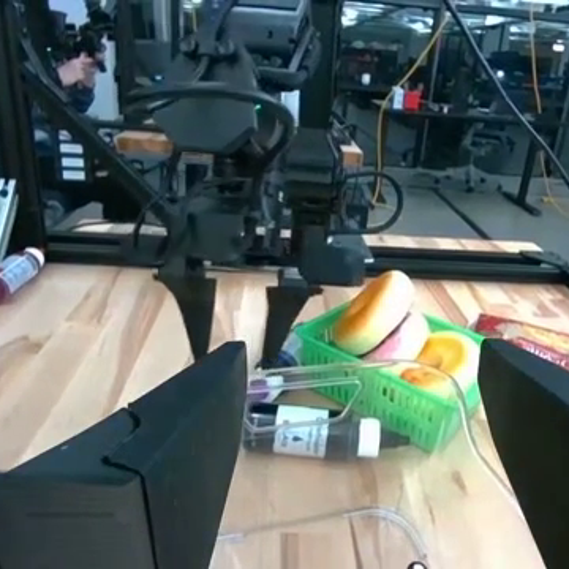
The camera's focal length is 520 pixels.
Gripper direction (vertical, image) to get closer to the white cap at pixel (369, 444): down.
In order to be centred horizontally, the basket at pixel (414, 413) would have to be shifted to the left.
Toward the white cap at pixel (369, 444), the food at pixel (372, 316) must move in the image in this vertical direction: down.
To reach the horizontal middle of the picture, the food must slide left.
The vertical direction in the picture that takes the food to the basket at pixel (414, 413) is down.
